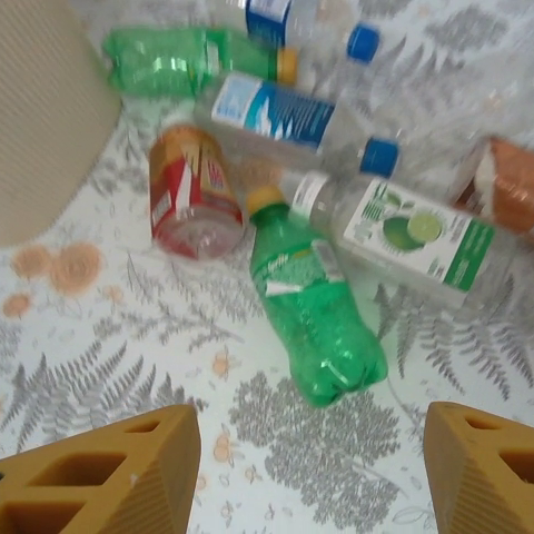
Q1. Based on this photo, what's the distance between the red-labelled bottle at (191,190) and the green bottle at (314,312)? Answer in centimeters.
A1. 11.7 centimeters

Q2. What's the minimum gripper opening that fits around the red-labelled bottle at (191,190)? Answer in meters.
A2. 0.059 meters

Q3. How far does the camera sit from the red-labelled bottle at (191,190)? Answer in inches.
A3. 11.7 inches

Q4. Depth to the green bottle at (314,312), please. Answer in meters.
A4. 0.279 meters

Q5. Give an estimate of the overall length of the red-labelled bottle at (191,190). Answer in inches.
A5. 4.1 inches

